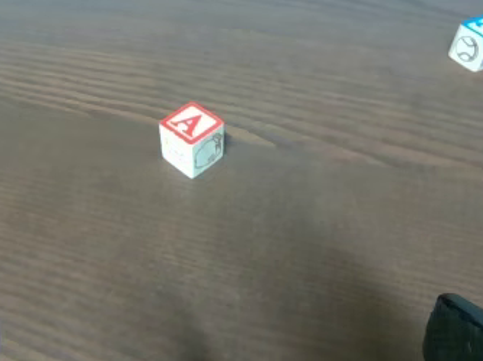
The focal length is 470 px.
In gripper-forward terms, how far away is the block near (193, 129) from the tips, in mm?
193mm.
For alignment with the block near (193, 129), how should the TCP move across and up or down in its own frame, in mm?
Left by 9mm and down by 42mm.
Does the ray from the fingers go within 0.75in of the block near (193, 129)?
No.
